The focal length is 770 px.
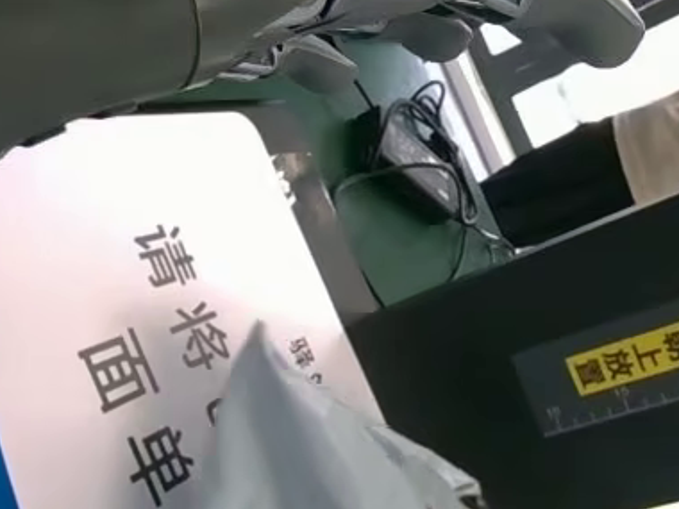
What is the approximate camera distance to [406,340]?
0.43 metres

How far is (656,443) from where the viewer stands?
36.5 centimetres

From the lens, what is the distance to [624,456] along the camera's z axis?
375 millimetres

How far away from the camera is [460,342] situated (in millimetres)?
411

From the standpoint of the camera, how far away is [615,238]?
14.17 inches

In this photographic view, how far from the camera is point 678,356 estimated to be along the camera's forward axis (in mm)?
352

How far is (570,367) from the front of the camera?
15.00 inches

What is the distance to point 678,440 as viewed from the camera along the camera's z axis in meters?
0.36

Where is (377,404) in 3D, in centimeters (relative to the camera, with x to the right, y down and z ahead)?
(2.3, 8.6, 44.5)

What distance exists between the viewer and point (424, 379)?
42.6cm
